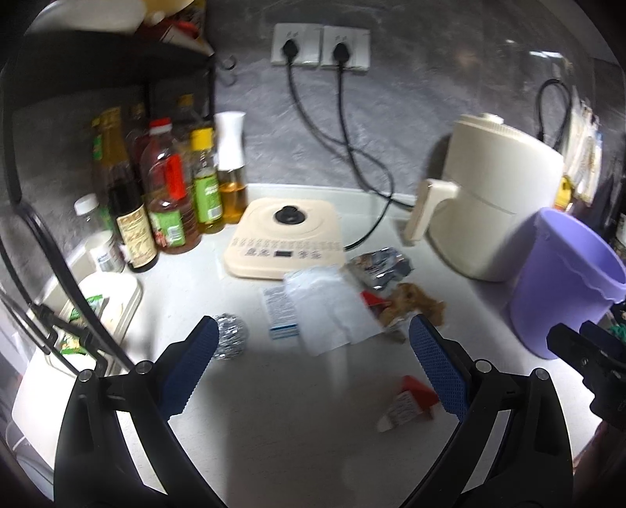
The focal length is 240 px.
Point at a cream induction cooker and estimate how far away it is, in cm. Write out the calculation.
Position in the image: (279, 237)
Endpoints: (233, 237), (341, 241)
Apparent size = √((341 − 233)² + (241 − 237)²) = 108 px
True size ≈ 16.5 cm
Distance from the camera = focal length × true size ÷ apparent size = 240 × 16.5 ÷ 108 = 36.7 cm
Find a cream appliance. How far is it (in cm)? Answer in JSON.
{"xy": [500, 173], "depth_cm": 24.6}
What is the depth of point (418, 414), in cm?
16.3
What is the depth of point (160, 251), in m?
0.355
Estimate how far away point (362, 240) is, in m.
0.398
